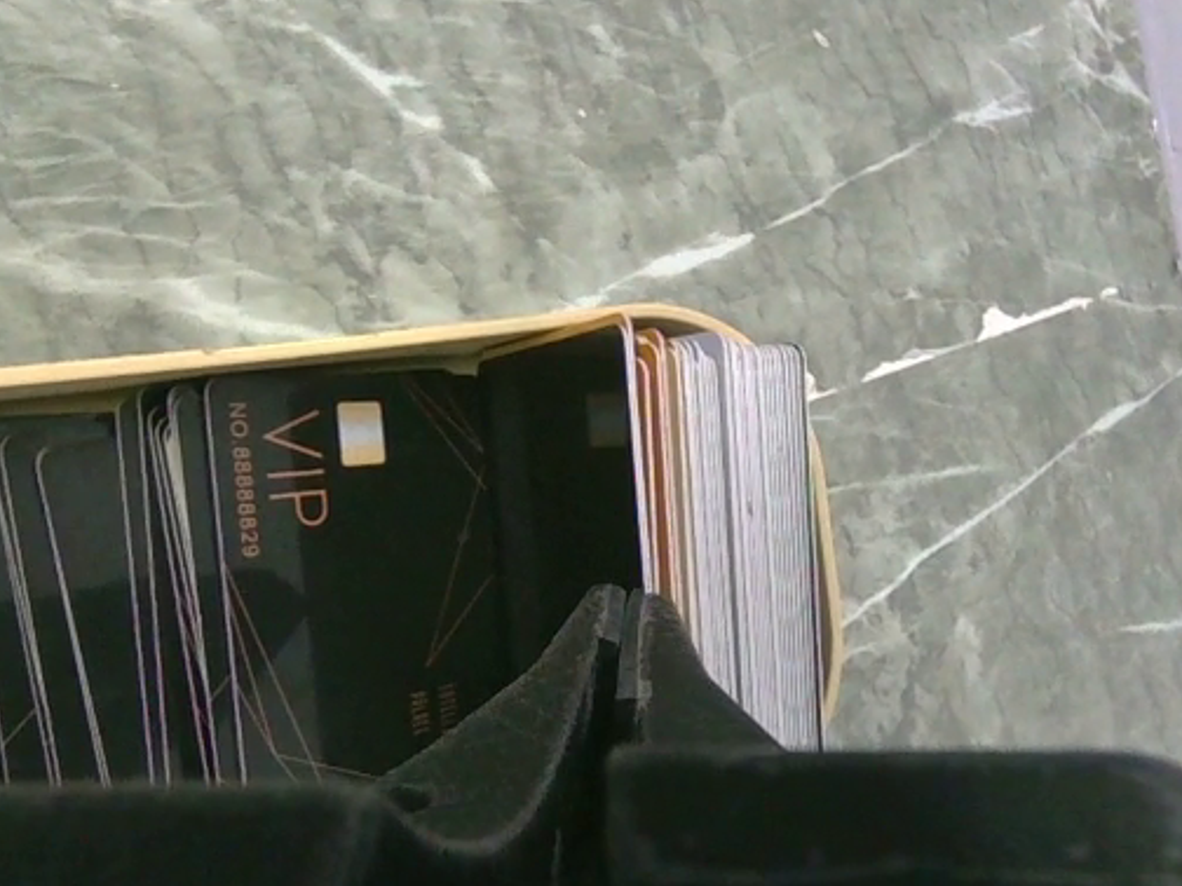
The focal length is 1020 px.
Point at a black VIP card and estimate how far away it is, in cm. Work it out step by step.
Position in the image: (350, 446)
Opposite edges: (231, 582), (496, 553)
Size in the image = √((496 - 231)² + (582 - 553)²) = 267 px
Real size ≈ 4.7 cm
Distance from the camera = focal length · real size / size in the image = 1020 · 4.7 / 267 = 18.0 cm
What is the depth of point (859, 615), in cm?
26.4
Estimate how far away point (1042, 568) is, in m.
0.300
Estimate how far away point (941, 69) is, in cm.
27.7
